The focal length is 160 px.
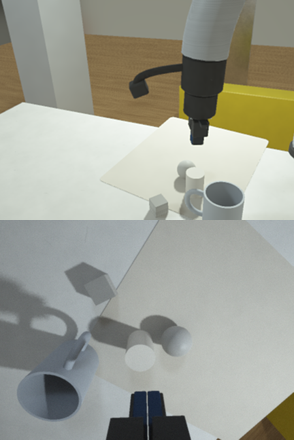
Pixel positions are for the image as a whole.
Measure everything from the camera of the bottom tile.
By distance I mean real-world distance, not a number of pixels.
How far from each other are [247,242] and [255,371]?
0.660 feet

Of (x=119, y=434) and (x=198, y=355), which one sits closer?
(x=119, y=434)

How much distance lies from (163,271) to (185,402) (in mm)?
224

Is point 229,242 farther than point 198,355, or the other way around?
point 198,355

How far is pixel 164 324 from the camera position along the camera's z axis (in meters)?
0.241

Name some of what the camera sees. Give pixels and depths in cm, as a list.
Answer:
- cube (101, 289): 19.4 cm
- mug (56, 390): 22.6 cm
- ball (176, 341): 20.6 cm
- cylinder (140, 351): 19.7 cm

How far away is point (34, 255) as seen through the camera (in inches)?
8.03

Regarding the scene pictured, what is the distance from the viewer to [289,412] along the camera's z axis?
1.096 metres

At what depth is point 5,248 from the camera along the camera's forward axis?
7.88 inches

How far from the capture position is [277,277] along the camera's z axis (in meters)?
0.225

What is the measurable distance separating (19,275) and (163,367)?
23.9 centimetres

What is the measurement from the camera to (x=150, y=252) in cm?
20.8

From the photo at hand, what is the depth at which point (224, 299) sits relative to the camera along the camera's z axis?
0.232 m

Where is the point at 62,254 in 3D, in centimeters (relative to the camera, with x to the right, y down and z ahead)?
(-10.6, -9.5, 20.5)

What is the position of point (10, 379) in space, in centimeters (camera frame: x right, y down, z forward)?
(-21.8, 7.9, 26.2)

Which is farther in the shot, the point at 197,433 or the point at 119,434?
the point at 197,433

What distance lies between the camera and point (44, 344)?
0.244 metres

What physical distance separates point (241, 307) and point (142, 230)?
0.173 meters
